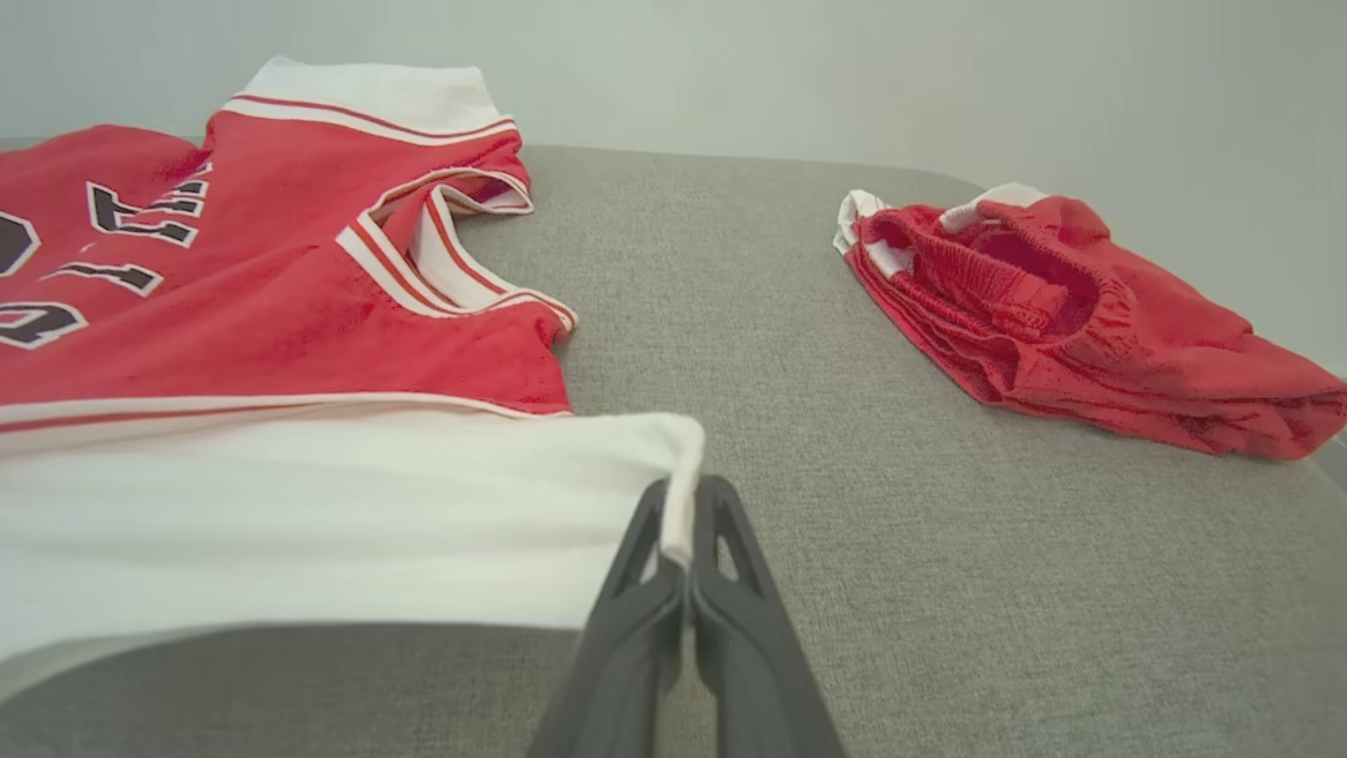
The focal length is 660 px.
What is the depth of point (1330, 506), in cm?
24.4
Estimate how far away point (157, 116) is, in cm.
55.0
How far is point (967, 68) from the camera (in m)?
0.606
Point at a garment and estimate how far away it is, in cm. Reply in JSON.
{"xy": [1073, 336], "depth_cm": 22.2}
